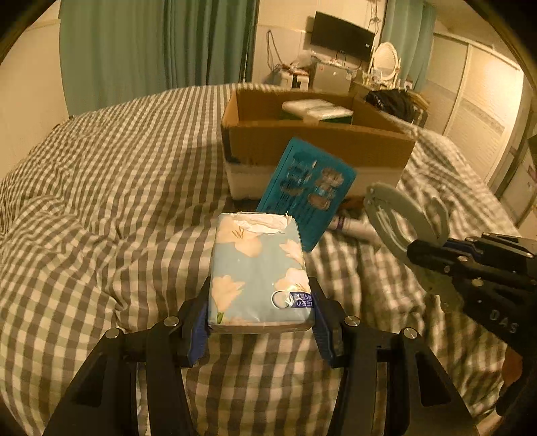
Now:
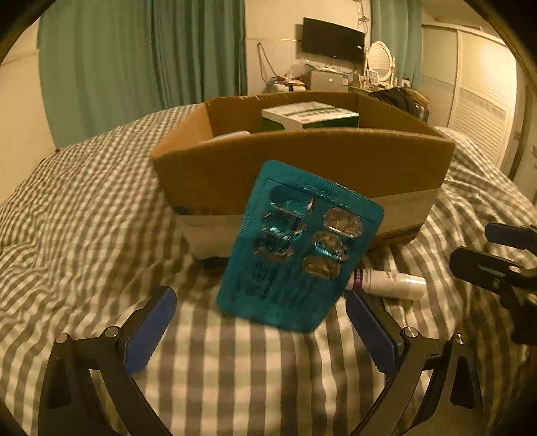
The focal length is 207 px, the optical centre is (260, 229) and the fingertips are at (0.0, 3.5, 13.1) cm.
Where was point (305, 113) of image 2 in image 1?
[316, 109]
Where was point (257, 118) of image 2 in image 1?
[276, 108]
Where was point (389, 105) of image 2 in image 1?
[376, 109]
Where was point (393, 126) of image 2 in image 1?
[375, 125]
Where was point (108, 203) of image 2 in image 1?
[142, 161]
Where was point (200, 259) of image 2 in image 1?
[236, 199]
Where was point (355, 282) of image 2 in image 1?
[339, 223]
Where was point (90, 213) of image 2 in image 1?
[126, 168]
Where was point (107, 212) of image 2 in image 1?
[143, 168]
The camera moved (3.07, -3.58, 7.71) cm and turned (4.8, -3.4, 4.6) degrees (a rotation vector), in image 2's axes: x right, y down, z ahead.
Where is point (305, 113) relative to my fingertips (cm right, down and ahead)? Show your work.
Match in image 1: (316, 109)
Lens distortion: too large to triangulate
Depth by eye ≈ 17.5 cm
Right of the camera ≈ 4.5 cm
Down from the camera ≈ -11.3 cm
Offset = (right, down, depth) - fingertips = (4.5, -11.3, 17.5) - (0.0, 3.5, 13.1) = (4.5, -14.8, 4.4) cm
Would the fingertips close on that exact spot? no
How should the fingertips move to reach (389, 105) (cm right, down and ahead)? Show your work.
Match in image 1: (376, 109)
Lens distortion: too large to triangulate
Depth by eye ≈ 17.0 cm
Right of the camera ≈ 14.7 cm
Down from the camera ≈ -14.2 cm
Offset = (right, down, depth) - fingertips = (14.7, -14.2, 17.0) - (0.0, 3.5, 13.1) = (14.7, -17.7, 3.9) cm
Would the fingertips close on that exact spot? no
